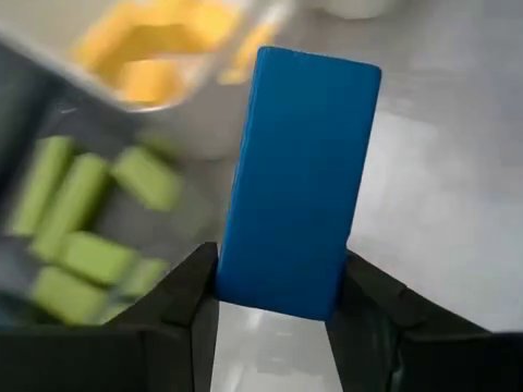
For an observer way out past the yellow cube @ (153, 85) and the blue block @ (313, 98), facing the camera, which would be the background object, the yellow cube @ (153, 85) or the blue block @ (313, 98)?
the blue block

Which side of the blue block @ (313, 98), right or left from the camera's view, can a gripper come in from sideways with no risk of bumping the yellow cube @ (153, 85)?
right

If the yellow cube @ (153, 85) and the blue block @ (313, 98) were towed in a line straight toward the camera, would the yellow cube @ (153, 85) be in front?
no

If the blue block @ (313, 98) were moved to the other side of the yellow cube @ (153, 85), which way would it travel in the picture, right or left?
left

